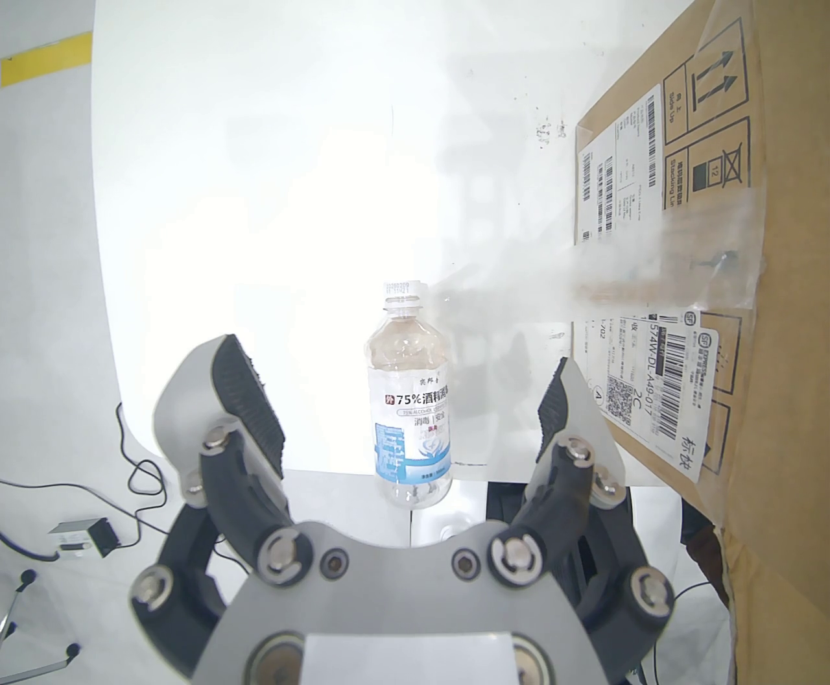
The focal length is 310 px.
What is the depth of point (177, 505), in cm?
105.3
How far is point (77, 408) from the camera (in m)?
1.02
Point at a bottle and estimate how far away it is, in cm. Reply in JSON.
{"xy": [407, 355], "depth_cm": 22.8}
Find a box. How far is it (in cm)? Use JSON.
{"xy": [716, 146], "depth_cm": 10.2}
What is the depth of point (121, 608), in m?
1.16
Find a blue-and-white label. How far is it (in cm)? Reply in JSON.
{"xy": [410, 421], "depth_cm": 23.1}
